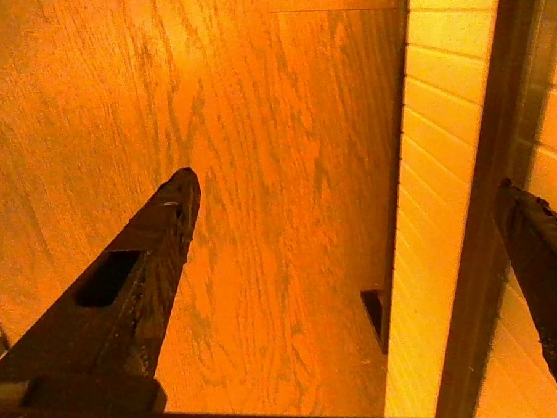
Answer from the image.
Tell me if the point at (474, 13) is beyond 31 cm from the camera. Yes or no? No.
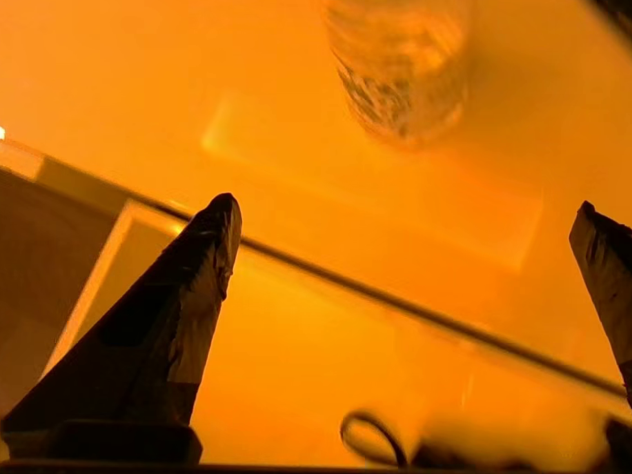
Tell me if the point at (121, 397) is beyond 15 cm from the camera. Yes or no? No.
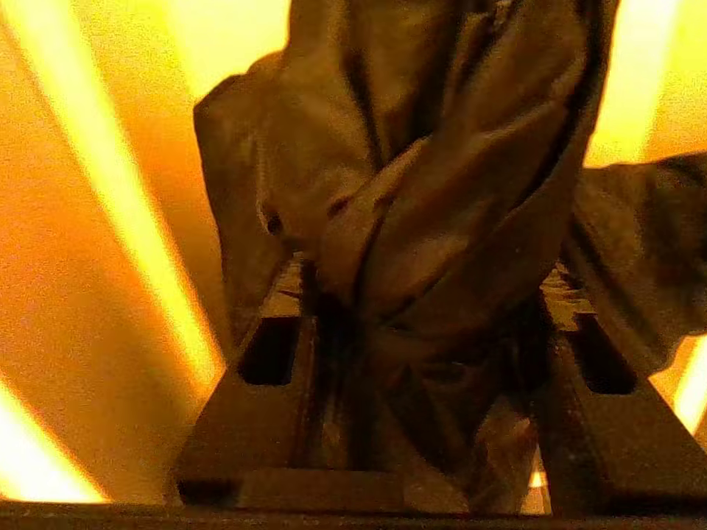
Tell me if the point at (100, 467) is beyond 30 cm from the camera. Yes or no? No.
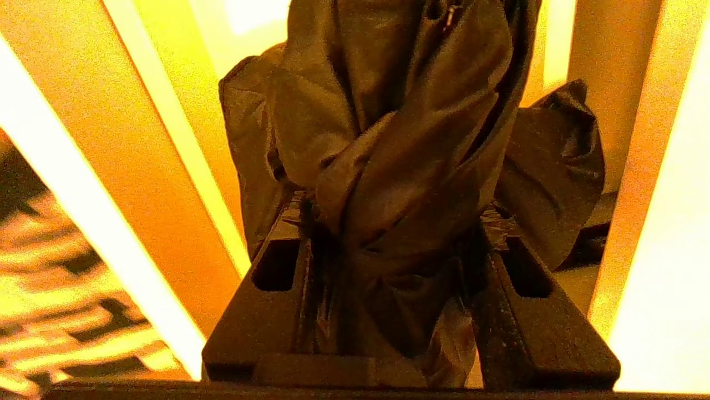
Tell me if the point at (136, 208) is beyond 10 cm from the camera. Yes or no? Yes.
